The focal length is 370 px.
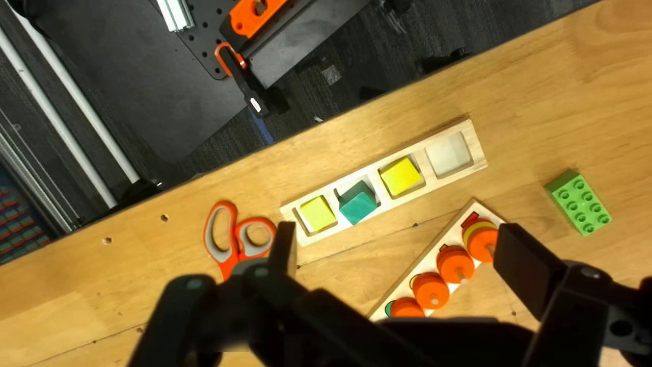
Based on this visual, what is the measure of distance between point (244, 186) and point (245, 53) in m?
0.189

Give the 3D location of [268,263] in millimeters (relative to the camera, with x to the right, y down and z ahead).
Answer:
(-19, 25, 120)

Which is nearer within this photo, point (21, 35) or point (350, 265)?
point (350, 265)

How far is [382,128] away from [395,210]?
0.092 meters

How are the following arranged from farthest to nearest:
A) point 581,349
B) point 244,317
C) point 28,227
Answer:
point 28,227 → point 244,317 → point 581,349

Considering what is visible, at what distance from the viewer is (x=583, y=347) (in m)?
0.077

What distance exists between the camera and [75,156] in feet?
4.383

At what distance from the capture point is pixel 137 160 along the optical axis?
1.353m

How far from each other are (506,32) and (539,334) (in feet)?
4.260

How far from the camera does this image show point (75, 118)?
1.305 meters

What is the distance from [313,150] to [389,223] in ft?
0.383

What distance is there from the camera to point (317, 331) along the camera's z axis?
0.276 feet

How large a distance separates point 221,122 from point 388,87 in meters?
0.814

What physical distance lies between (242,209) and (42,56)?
127.7 cm

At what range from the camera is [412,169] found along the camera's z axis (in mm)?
375

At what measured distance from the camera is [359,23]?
1165 mm

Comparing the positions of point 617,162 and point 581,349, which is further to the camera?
point 617,162

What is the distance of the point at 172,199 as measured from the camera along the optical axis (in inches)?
16.58

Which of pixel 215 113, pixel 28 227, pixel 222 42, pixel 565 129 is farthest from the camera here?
pixel 28 227

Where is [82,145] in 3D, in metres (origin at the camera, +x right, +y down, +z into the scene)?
(-0.877, -0.143, 1.335)

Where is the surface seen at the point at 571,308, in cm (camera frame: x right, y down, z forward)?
(5.9, 3.0, 9.1)

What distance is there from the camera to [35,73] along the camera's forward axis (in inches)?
49.95
